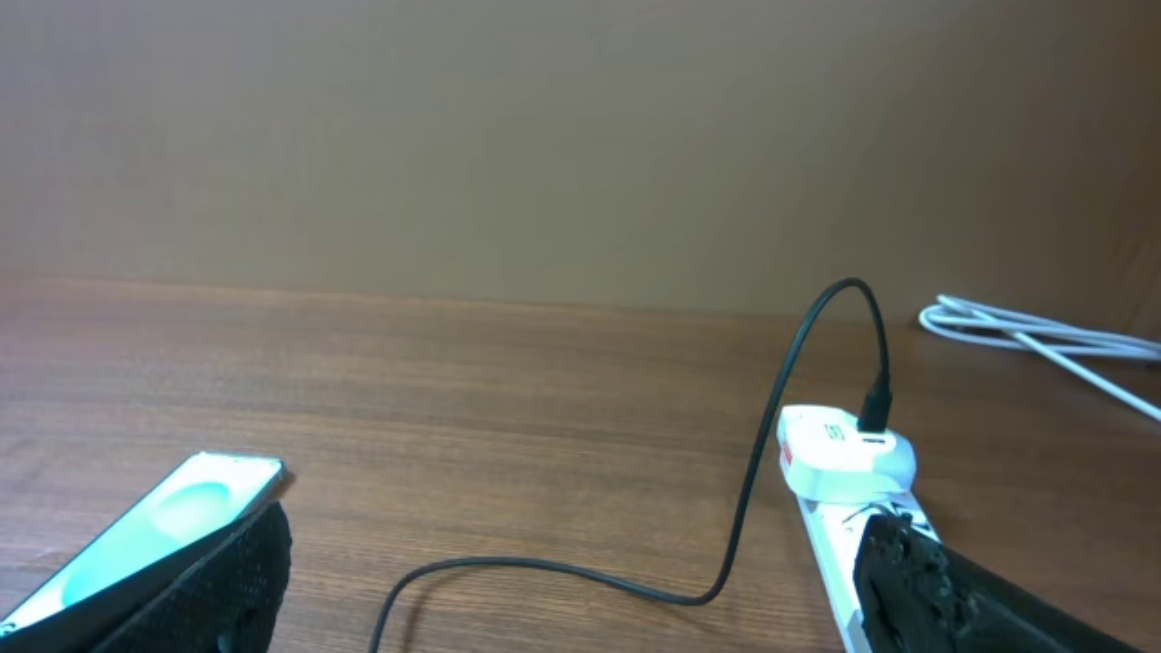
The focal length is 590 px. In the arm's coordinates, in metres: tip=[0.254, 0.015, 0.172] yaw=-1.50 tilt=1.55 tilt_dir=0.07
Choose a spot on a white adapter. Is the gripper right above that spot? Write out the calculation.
White adapter: pixel (848, 465)
Going straight down, the gripper lands: below the image
Offset right in the image ≈ 0.155 m
Offset up in the image ≈ 0.191 m
Image right, in the arm's axes = (cos(yaw), sin(yaw)) = (cos(-1.50), sin(-1.50)) = (0.071, -0.997)
Image up, in the arm's axes = (-sin(yaw), cos(yaw)) = (0.997, 0.071)
Move = offset right × image right + offset up × image up = 0.155 × (0.071, -0.997) + 0.191 × (0.997, 0.071) = (0.201, -0.141) m
Target = tip + move = (0.254, 0.015) + (0.201, -0.141) = (0.455, -0.126) m
Distance to move = √(0.201² + (-0.141)²) = 0.246 m
Lined up (within 0.02 m)? 0.246 ≥ 0.02, so no
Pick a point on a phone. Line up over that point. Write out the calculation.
Phone: pixel (220, 483)
Going straight down, the gripper lands: below the image
Offset right in the image ≈ -0.216 m
Offset up in the image ≈ 0.214 m
Image right, in the arm's axes = (cos(yaw), sin(yaw)) = (cos(-1.50), sin(-1.50)) = (0.071, -0.997)
Image up, in the arm's axes = (-sin(yaw), cos(yaw)) = (0.997, 0.071)
Move = offset right × image right + offset up × image up = -0.216 × (0.071, -0.997) + 0.214 × (0.997, 0.071) = (0.198, 0.231) m
Target = tip + move = (0.254, 0.015) + (0.198, 0.231) = (0.452, 0.246) m
Distance to move = √(0.198² + 0.231²) = 0.304 m
Lined up to begin with (within 0.02 m)? 0.304 ≥ 0.02, so no
